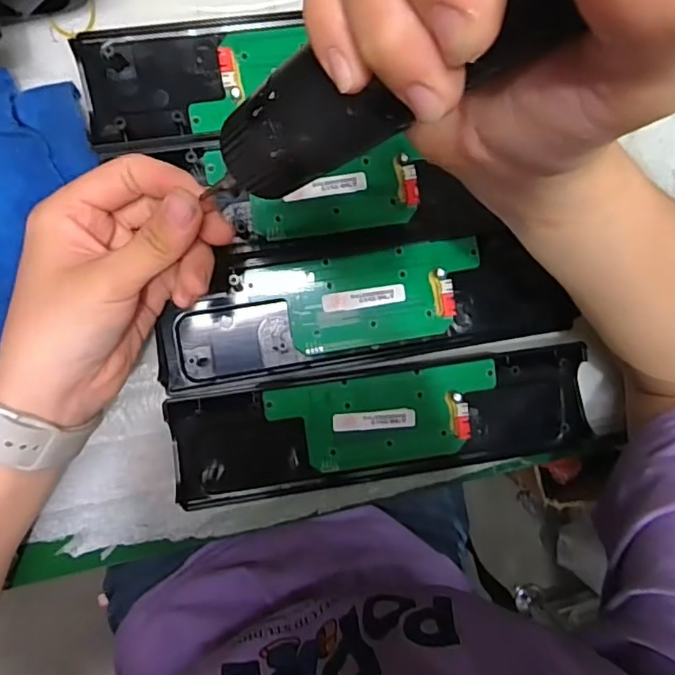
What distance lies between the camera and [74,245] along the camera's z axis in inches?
9.32

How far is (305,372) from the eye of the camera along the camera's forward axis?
0.326 meters

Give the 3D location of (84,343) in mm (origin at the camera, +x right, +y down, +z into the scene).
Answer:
(-105, 2, 228)

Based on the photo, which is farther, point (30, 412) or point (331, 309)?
point (331, 309)

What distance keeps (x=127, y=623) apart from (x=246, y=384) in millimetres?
307

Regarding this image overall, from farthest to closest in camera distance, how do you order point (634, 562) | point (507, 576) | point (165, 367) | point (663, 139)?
1. point (507, 576)
2. point (663, 139)
3. point (165, 367)
4. point (634, 562)

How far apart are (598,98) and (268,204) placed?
21.9 centimetres

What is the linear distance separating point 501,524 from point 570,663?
97.2 centimetres

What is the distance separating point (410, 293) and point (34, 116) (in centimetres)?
22.5

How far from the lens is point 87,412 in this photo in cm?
25.4

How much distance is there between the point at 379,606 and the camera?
31.1cm

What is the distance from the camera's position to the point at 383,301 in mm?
325

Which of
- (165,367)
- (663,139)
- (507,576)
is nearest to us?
(165,367)

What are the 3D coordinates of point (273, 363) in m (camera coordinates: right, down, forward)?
(-0.038, 0.015, 0.325)

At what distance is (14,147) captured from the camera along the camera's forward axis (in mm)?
302

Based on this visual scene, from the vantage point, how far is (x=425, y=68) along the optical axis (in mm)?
121

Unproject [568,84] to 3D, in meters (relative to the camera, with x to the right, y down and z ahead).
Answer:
(0.052, -0.056, 0.123)

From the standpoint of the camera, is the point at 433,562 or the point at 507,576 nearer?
the point at 433,562

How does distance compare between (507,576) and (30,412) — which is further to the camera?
(507,576)

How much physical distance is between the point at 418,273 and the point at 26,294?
0.203 m

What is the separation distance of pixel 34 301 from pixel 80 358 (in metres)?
0.031

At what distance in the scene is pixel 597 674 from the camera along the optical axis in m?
0.233

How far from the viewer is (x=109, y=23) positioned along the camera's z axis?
0.311 meters
